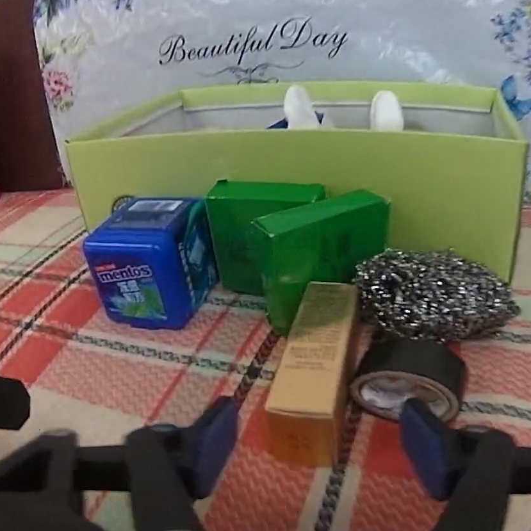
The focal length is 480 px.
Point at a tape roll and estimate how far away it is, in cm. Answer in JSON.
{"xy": [396, 371], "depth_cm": 17.5}
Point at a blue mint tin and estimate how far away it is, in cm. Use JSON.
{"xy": [150, 255], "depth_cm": 22.0}
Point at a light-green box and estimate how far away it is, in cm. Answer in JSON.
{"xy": [449, 175], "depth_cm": 22.1}
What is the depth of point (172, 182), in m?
0.26
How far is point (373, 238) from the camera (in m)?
0.23
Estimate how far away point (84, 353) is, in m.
0.23
